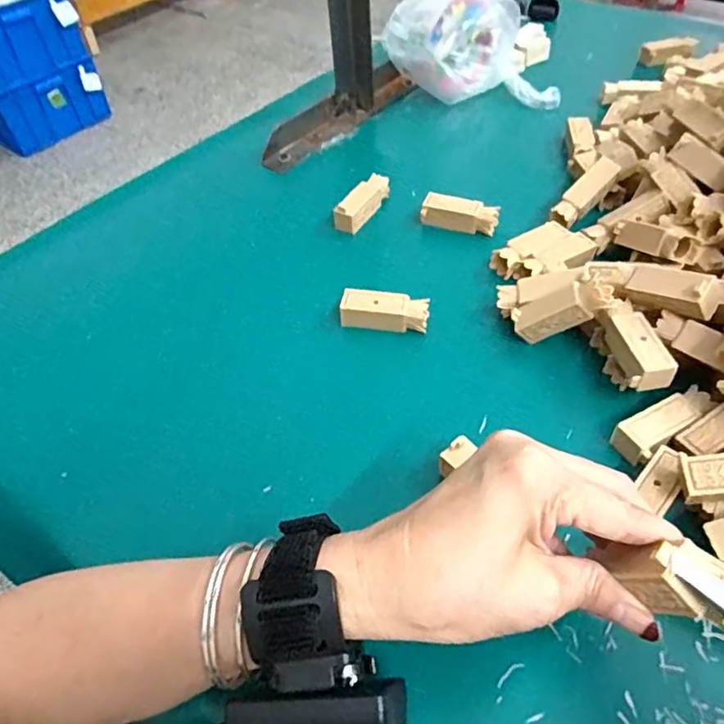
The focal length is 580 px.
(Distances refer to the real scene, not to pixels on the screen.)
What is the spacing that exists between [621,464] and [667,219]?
191 mm

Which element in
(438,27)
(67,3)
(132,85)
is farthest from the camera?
(132,85)

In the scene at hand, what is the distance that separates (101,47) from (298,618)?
9.385ft

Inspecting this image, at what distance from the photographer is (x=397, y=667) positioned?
0.889 ft

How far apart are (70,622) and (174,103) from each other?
90.07 inches

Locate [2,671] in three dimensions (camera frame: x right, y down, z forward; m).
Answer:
(-0.147, 0.127, 0.236)

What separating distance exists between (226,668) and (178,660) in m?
0.021

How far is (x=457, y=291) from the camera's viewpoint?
435 millimetres

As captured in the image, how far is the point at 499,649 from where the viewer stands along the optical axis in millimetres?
273

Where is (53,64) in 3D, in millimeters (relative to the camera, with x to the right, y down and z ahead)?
(-1029, -993, 1931)

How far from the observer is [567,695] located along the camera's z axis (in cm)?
26.1

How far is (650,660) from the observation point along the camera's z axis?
0.268 metres

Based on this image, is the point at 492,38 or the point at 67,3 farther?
the point at 67,3

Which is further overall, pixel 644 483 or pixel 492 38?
pixel 492 38

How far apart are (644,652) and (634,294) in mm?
202

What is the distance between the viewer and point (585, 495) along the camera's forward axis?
8.53 inches

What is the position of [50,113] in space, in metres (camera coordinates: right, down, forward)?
(-1.079, -0.861, 2.004)

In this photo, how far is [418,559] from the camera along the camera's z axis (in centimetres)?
20.9

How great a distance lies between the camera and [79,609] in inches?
9.53

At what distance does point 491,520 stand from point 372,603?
53 millimetres

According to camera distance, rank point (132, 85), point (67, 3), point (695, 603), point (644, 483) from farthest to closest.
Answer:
1. point (132, 85)
2. point (67, 3)
3. point (644, 483)
4. point (695, 603)

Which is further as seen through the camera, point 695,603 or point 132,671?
point 132,671

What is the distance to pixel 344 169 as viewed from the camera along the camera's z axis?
0.561m
